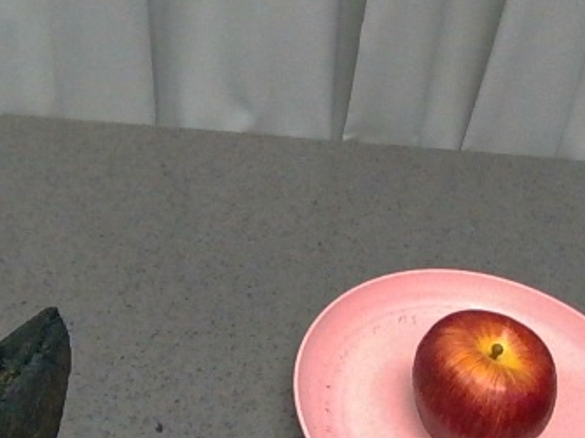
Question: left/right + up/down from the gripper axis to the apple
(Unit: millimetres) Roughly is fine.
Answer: Right 95 millimeters and down 196 millimeters

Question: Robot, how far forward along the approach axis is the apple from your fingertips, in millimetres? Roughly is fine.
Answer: About 197 millimeters

